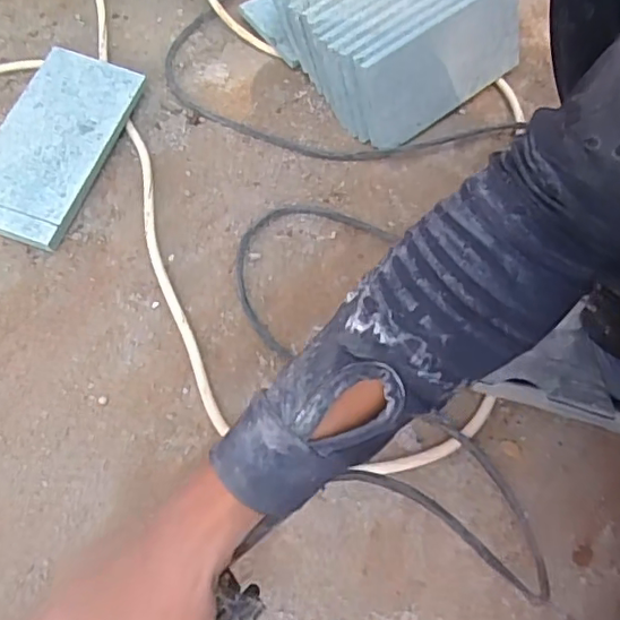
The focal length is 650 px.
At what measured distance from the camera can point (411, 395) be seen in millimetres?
311

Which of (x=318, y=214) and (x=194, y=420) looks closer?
(x=194, y=420)

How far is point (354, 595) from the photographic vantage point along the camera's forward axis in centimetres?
49.3

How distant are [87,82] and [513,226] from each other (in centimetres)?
49.2

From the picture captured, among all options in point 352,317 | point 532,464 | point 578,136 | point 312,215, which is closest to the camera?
point 578,136

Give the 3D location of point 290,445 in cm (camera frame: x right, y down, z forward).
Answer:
(-0.9, 5.9, 29.9)

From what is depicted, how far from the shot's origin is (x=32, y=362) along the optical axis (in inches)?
21.14

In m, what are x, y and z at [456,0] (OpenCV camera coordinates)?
(0.144, -0.306, 0.610)

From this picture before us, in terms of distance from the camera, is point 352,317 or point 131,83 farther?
point 131,83

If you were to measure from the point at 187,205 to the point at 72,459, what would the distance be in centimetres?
24.5

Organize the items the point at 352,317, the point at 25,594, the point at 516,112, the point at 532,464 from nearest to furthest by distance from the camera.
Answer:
1. the point at 352,317
2. the point at 25,594
3. the point at 532,464
4. the point at 516,112

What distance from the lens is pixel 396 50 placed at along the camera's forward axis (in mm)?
584

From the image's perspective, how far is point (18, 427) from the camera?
0.516m

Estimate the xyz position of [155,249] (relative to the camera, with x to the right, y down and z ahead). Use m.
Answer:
(-0.140, -0.057, 0.579)

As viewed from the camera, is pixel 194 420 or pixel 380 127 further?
pixel 380 127

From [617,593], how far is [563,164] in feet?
1.241

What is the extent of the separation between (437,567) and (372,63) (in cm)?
42.3

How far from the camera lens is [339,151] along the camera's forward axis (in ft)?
2.111

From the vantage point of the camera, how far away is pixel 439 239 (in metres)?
0.302

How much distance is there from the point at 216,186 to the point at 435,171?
0.220 m

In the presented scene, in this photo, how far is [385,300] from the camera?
30.8cm

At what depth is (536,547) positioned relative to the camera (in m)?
0.519

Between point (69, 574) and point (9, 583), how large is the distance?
19.0cm
